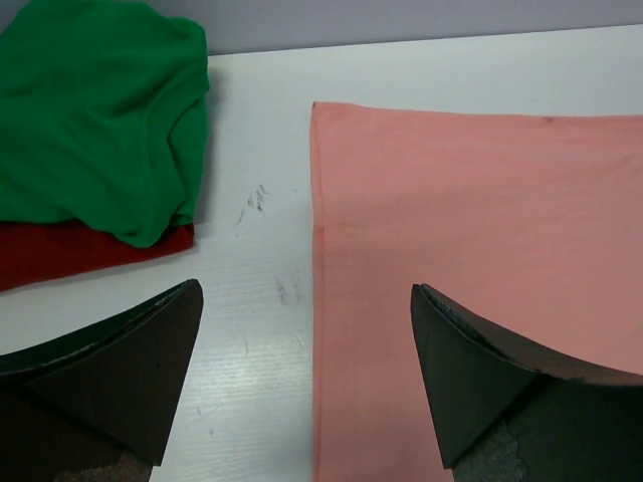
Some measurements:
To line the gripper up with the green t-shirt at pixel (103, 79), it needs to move 16.3cm to the left.
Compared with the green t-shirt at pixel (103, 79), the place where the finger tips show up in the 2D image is lower.
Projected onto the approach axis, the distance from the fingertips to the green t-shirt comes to 20.5cm.
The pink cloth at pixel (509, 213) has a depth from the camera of 34.8cm.
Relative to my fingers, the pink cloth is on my right.
